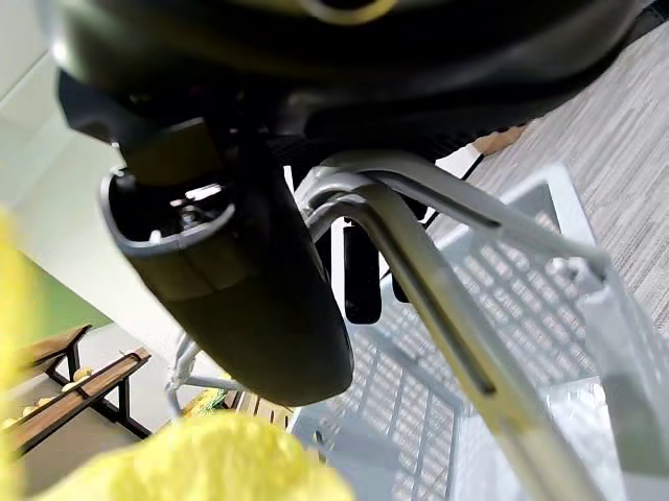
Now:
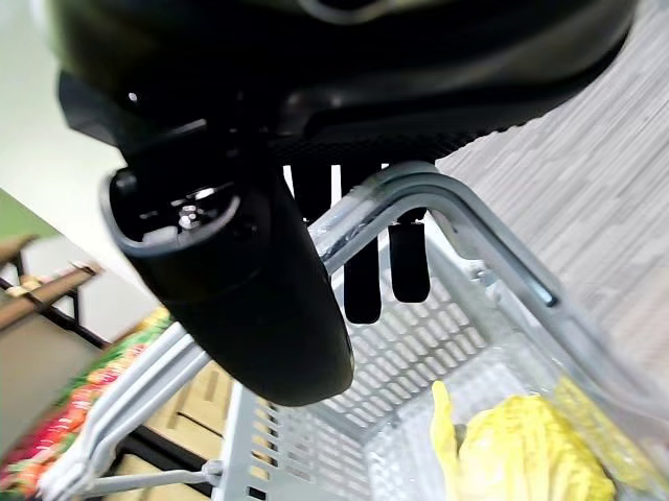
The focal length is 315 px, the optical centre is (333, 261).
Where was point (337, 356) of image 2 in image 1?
on the gripper
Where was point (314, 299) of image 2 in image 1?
on the gripper
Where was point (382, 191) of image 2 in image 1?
moved
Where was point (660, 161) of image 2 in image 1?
out of view
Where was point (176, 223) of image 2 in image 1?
on the gripper
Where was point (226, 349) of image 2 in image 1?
on the gripper
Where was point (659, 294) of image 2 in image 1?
out of view
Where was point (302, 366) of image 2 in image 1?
on the gripper
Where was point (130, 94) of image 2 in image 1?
on the gripper
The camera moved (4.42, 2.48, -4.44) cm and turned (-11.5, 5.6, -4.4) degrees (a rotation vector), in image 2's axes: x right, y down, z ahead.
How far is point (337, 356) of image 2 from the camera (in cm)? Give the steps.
Same point in image 1: it moves with the camera, so can't triangulate
Depth ≈ 7.7 cm
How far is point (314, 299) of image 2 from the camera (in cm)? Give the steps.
Same point in image 1: it moves with the camera, so can't triangulate
Depth ≈ 6.6 cm
